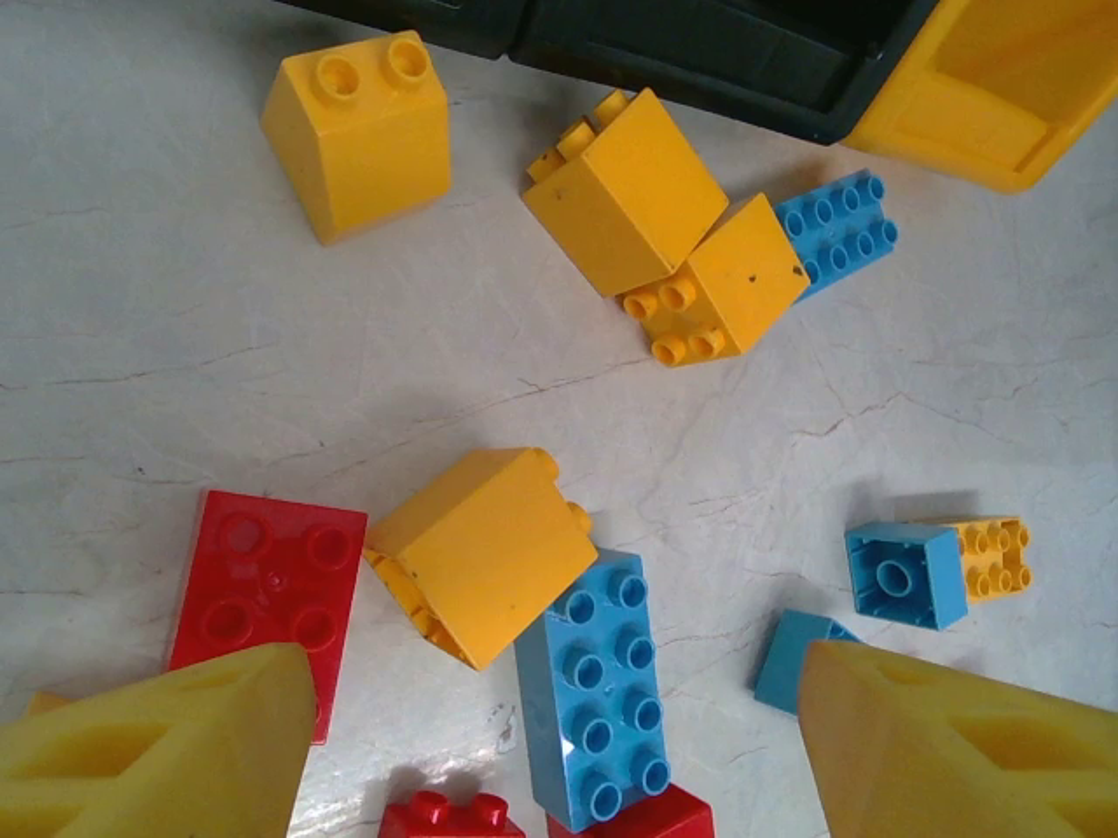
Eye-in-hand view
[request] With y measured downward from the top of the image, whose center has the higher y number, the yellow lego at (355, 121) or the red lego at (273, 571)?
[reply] the red lego
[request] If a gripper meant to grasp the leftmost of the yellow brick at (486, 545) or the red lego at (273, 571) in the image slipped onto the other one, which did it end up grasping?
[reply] the yellow brick
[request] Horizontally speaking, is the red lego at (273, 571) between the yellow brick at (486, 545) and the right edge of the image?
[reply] no
